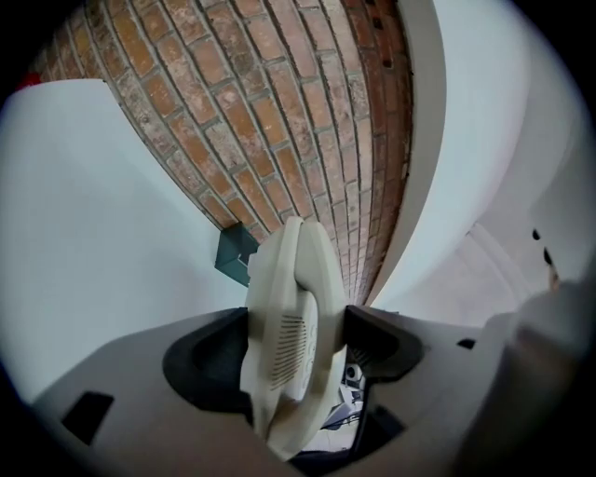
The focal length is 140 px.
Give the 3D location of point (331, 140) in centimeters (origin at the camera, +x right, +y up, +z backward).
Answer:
(8.9, 26.0, -32.1)

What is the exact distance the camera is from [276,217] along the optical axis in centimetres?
45.2

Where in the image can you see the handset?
[291, 335]

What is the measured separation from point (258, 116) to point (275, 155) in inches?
3.84

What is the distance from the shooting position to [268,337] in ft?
0.23

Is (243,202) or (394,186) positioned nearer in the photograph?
(243,202)

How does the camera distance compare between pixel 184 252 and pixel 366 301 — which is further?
pixel 366 301

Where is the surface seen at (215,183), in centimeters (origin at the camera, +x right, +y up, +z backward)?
(-21.1, 14.2, -32.2)

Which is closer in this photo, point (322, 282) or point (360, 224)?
point (322, 282)

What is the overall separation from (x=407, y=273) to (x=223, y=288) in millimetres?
1241

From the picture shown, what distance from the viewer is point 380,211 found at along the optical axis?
0.57 metres

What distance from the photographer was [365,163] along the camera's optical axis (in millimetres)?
392

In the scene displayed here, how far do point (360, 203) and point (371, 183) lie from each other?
0.09 meters

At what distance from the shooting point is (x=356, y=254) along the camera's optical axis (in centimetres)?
79.3

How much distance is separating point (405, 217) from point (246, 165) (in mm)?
648

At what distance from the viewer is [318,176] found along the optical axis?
15.34 inches

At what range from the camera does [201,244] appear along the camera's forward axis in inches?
12.47

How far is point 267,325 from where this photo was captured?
0.07 metres
